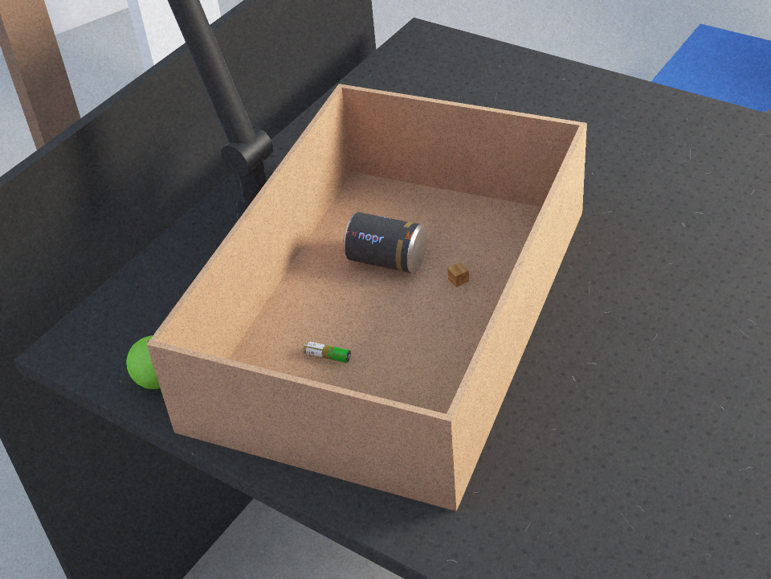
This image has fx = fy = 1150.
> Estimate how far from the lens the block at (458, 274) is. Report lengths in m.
1.69 metres.
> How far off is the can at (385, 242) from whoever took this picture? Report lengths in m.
About 1.69 metres.
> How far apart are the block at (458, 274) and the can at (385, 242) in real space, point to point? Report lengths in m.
0.12 metres
